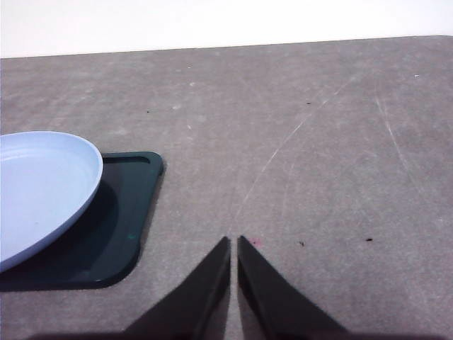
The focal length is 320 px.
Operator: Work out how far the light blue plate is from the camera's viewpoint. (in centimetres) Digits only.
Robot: 31.7
